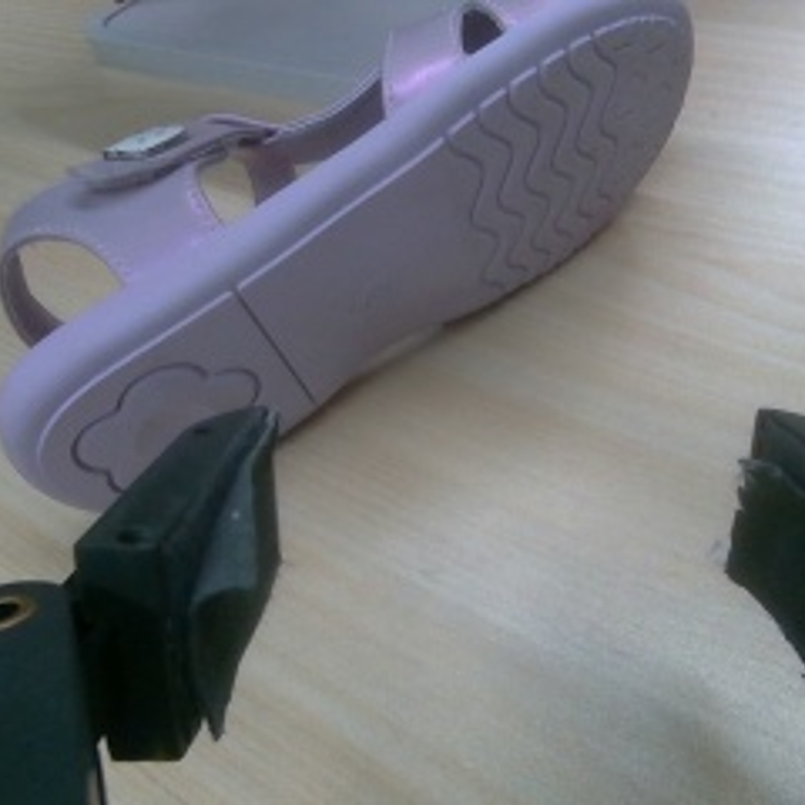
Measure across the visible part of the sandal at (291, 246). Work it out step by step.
Actual size ≈ 16.2 cm
Edge pixels: (13, 366), (685, 78)
Size in pixels = sqrt((685 - 13)^2 + (366 - 78)^2) = 731 px
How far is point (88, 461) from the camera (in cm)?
14.1
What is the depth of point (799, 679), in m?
0.126
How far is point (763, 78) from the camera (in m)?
0.242
